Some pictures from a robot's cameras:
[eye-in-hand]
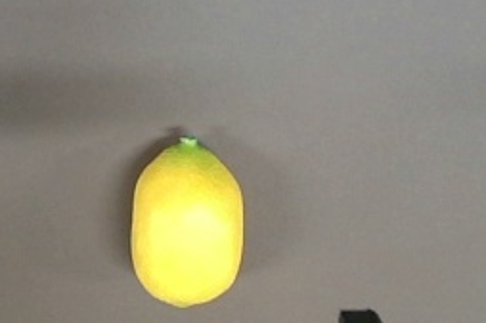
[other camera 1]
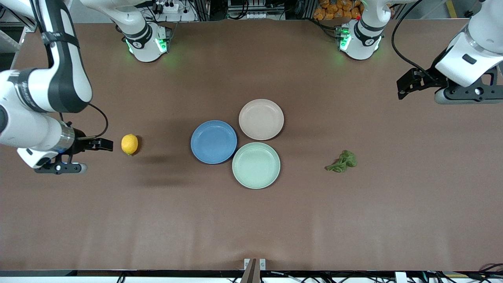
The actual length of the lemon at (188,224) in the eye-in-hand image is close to 88 millimetres.
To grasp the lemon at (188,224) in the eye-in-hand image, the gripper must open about 58 millimetres.
